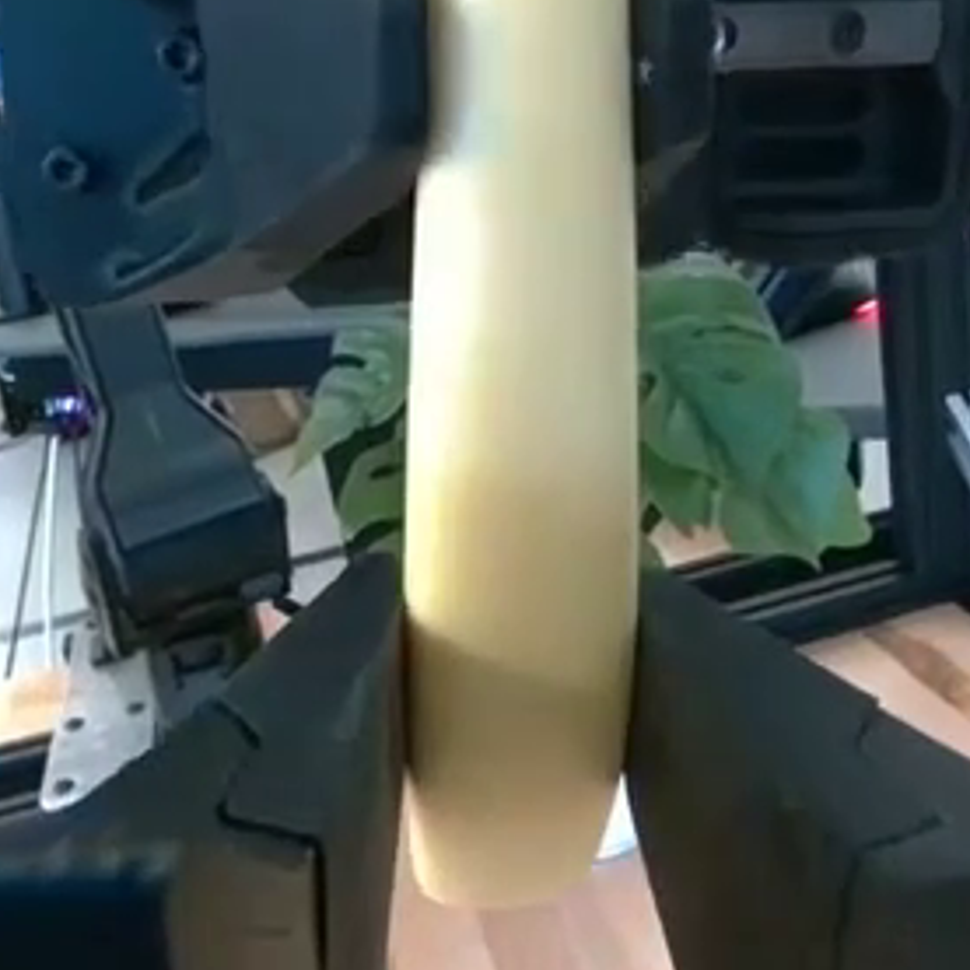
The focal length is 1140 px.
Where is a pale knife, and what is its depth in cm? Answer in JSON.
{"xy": [509, 435], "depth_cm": 8.4}
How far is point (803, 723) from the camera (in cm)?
7.2
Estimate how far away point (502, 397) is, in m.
0.084
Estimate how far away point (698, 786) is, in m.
0.080
